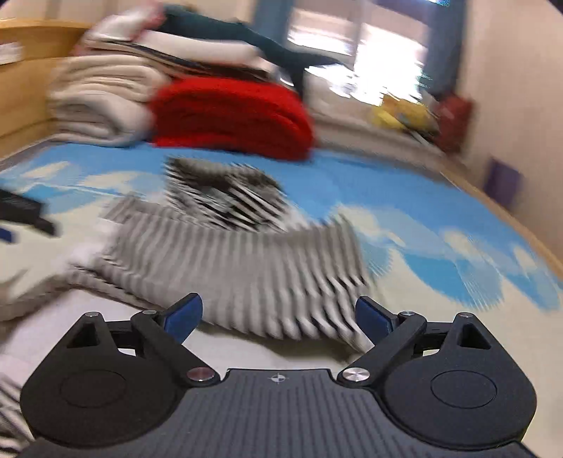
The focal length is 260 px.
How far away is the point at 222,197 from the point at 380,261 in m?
0.30

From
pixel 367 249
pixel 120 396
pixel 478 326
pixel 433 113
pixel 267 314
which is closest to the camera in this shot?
pixel 120 396

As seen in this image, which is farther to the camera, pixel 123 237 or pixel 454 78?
pixel 454 78

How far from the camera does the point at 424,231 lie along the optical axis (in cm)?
55.2

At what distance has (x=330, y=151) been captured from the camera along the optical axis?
1078 millimetres

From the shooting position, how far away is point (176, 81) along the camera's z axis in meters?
0.82

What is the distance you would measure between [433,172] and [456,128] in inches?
12.81

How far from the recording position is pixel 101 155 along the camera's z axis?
27.72 inches

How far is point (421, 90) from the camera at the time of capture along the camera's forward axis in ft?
4.91

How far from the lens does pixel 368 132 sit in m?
1.22

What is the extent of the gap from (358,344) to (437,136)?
1511 mm

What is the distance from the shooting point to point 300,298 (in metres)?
0.28

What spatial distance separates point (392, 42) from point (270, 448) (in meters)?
2.53

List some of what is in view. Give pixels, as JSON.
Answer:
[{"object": "striped garment", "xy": [246, 253]}]

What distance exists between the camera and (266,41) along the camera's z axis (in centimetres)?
81.9

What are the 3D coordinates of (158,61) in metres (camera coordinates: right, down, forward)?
(-0.462, -0.668, 0.756)

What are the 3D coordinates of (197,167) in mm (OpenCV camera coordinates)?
(-161, -136, 488)

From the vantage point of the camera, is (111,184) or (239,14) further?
(239,14)
